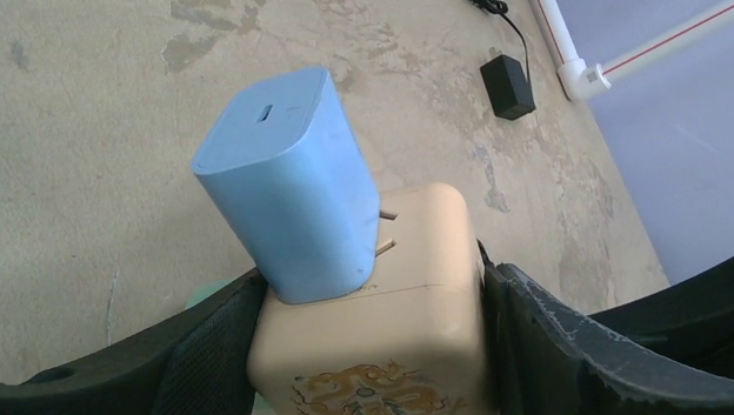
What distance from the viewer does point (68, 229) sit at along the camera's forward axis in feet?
0.57

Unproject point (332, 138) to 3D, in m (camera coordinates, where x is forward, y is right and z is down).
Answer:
(0.112, -0.007, -0.015)

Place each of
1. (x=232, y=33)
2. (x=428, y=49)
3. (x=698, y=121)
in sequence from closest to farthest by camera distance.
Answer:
(x=232, y=33), (x=428, y=49), (x=698, y=121)

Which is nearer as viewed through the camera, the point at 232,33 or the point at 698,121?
the point at 232,33

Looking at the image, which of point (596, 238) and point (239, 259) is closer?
point (239, 259)

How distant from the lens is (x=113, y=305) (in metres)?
0.18

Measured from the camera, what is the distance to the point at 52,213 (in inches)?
6.77

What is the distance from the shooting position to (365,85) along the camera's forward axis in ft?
1.03

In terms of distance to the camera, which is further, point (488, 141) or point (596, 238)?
point (596, 238)

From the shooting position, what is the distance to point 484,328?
0.12 meters

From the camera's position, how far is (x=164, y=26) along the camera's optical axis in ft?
0.74

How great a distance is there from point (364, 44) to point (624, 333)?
234 millimetres

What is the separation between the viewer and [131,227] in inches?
7.40

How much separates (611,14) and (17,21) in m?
0.69

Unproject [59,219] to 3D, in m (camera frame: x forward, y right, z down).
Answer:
(0.173, -0.099, 0.004)

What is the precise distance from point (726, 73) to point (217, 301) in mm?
701

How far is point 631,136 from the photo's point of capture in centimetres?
67.4

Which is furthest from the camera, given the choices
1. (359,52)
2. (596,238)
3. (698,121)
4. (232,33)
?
(698,121)

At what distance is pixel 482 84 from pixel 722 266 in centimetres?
29.5

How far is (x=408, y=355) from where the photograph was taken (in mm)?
106

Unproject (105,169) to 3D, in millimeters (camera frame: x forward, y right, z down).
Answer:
(188, -93, -14)

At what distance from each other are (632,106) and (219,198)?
0.70m

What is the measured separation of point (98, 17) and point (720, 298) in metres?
0.26
